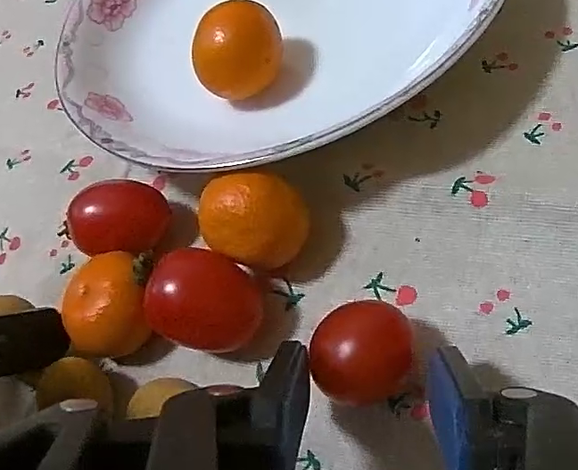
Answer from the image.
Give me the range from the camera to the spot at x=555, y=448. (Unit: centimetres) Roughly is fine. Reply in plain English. The distance from the camera to the spot at x=555, y=448 is 8 cm.
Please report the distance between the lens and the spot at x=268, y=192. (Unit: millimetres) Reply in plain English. Looking through the camera, the spot at x=268, y=192 is about 192 mm away.
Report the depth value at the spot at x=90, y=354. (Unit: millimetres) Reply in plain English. In this image, the depth of the spot at x=90, y=354 is roughly 209 mm.
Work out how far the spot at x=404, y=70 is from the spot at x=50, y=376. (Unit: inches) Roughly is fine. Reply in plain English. Going straight from the spot at x=404, y=70 to the spot at x=50, y=376 covers 6 in.
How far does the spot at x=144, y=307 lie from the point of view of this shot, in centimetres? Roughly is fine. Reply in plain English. The distance from the camera to the spot at x=144, y=307 is 20 cm.
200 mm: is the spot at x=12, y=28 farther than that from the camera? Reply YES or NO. YES
